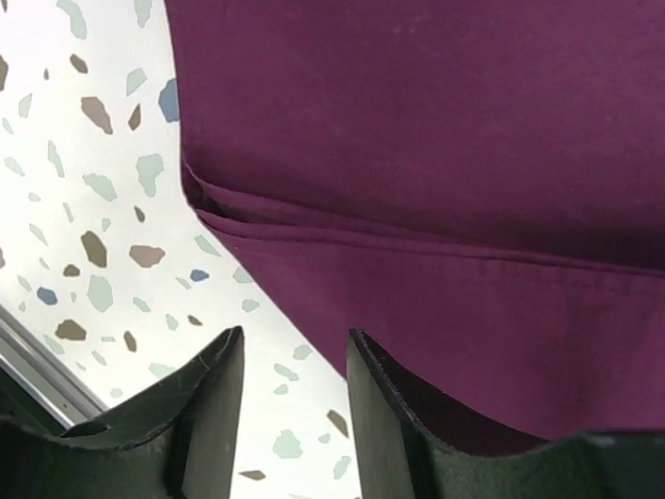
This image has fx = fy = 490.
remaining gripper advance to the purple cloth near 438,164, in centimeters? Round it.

7 centimeters

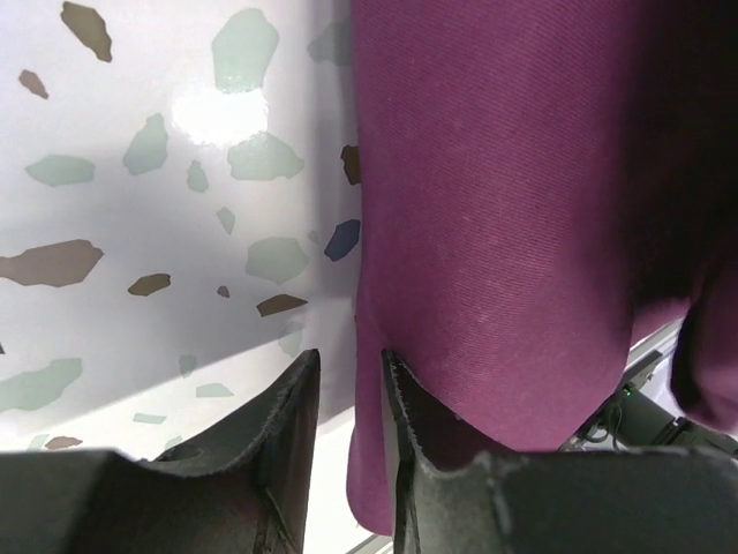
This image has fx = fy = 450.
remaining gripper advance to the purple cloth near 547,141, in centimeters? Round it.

2 centimeters

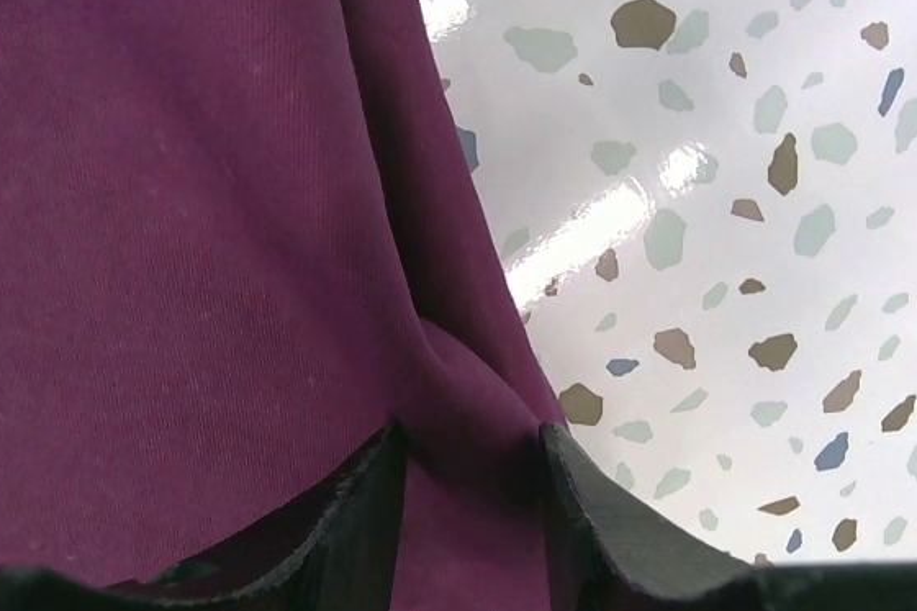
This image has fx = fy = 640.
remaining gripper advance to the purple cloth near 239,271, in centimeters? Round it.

3 centimeters

